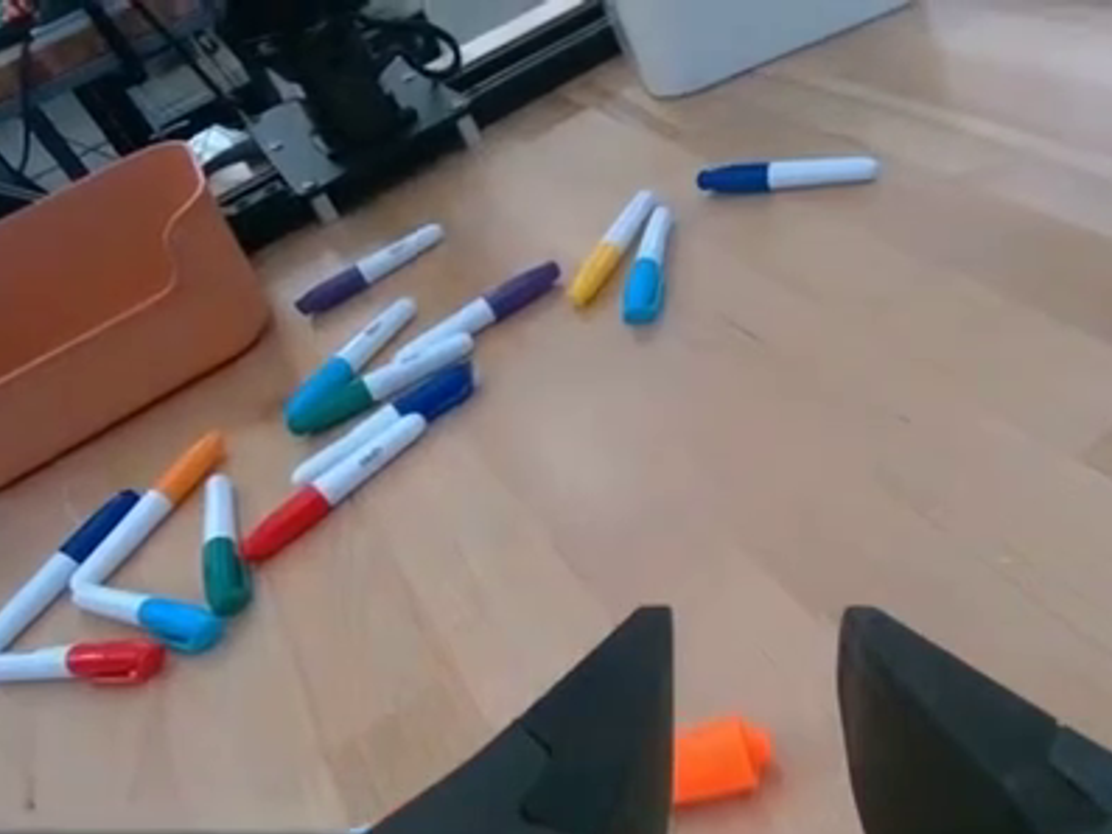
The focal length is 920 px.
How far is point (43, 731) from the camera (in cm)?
31.5
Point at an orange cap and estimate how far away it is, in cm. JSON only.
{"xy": [721, 757], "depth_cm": 22.6}
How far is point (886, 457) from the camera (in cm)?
29.4
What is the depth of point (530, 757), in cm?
6.9
